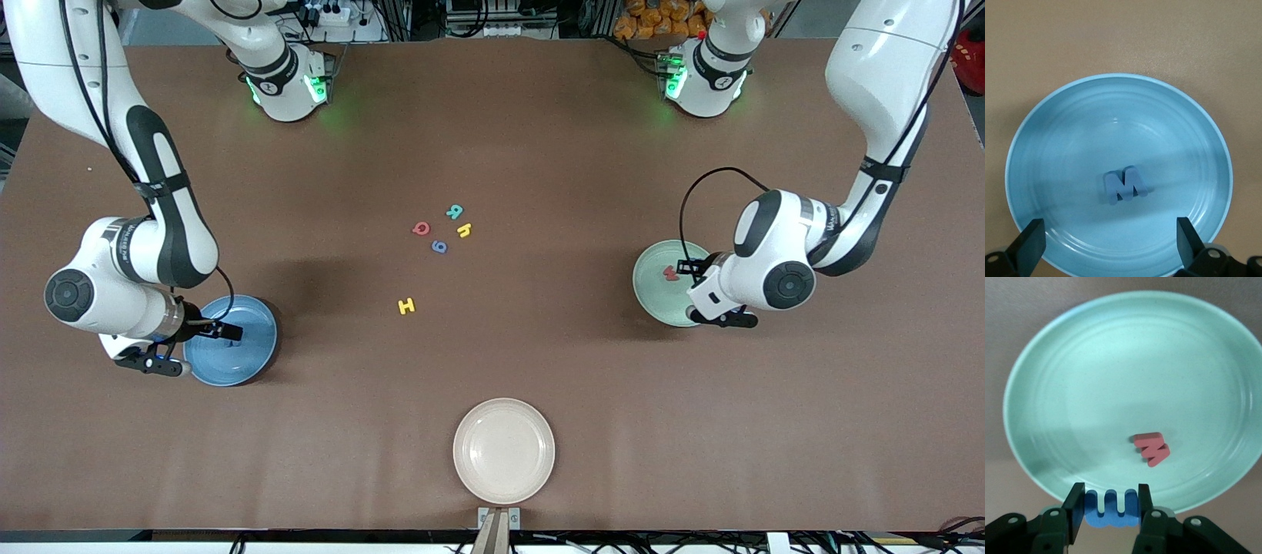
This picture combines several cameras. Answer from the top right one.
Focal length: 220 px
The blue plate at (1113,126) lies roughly 8.1 centimetres from the fingertips.
